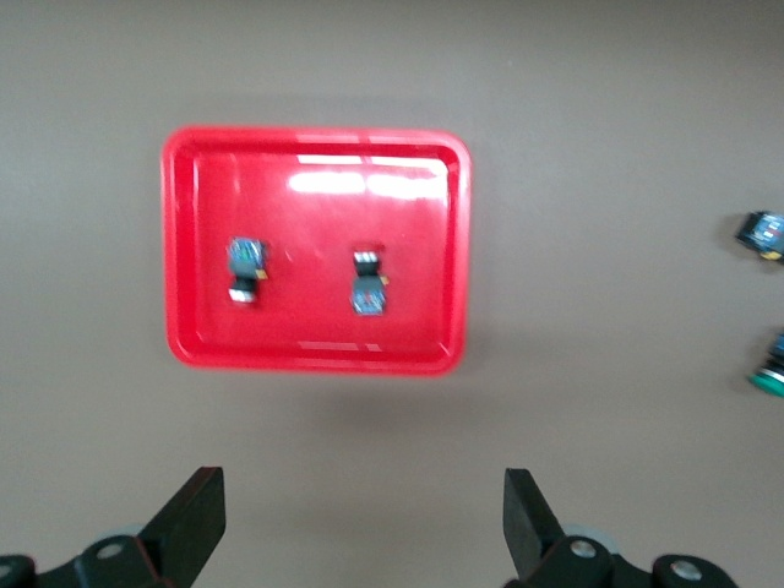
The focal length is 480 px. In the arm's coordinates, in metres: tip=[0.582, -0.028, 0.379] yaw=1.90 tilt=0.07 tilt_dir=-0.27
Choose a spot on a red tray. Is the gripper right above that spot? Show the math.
Red tray: pixel (325, 195)
Where the gripper would land: (400, 304)
Gap right in the image ≈ -0.082 m
Gap up in the image ≈ 0.125 m
Image right, in the arm's axes = (cos(yaw), sin(yaw)) = (cos(1.90), sin(1.90)) = (-0.323, 0.946)
Image up, in the arm's axes = (-sin(yaw), cos(yaw)) = (-0.946, -0.323)
Move = gap right × image right + gap up × image up = -0.082 × (-0.323, 0.946) + 0.125 × (-0.946, -0.323) = (-0.092, -0.118) m
Goal = tip + move = (0.582, -0.028) + (-0.092, -0.118) = (0.490, -0.146) m
Distance to move = √((-0.092)² + (-0.118)²) = 0.150 m
Lined up (within 0.02 m)? 0.150 ≥ 0.02, so no
